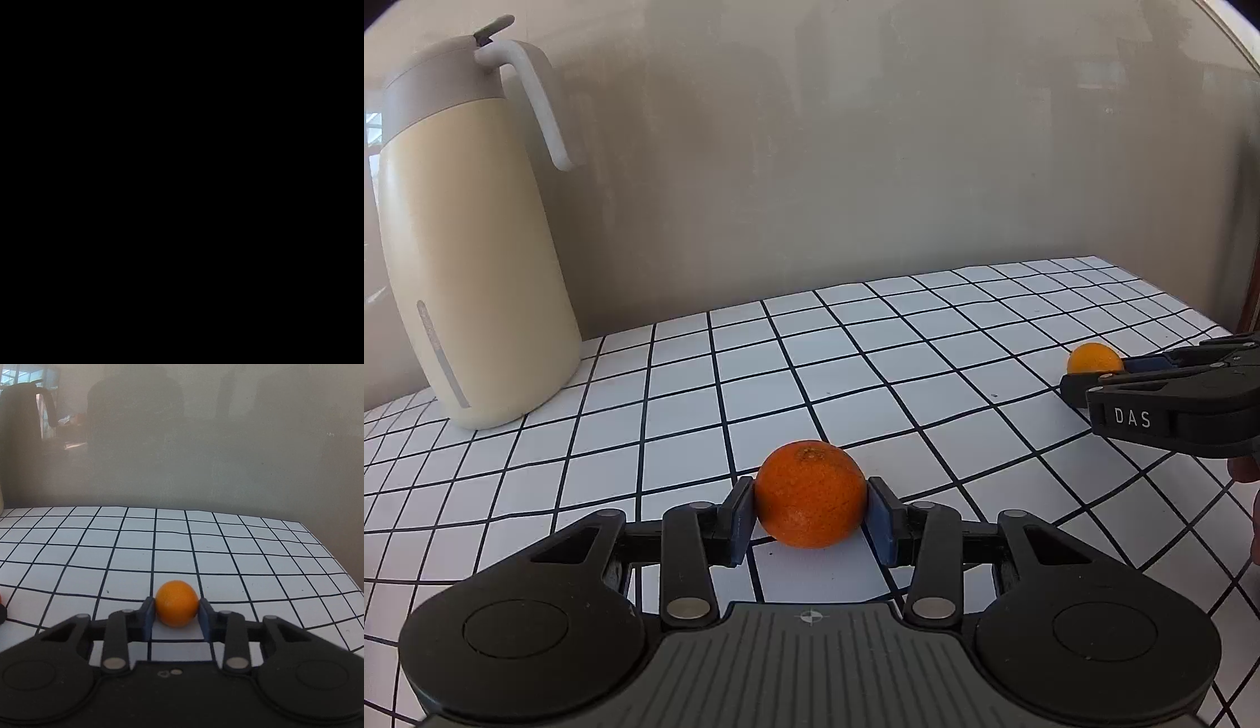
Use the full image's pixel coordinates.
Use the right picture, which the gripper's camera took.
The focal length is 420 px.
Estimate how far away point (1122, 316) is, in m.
0.298
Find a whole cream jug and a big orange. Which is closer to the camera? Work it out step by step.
Whole cream jug: at (470, 240), depth ≈ 17.6 cm
Big orange: at (810, 493), depth ≈ 13.2 cm
Comparison: 13.2 < 17.6
Closer to the camera: big orange
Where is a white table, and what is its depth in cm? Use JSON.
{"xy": [868, 359], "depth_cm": 26.8}
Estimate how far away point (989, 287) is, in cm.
35.5
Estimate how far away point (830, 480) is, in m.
0.133
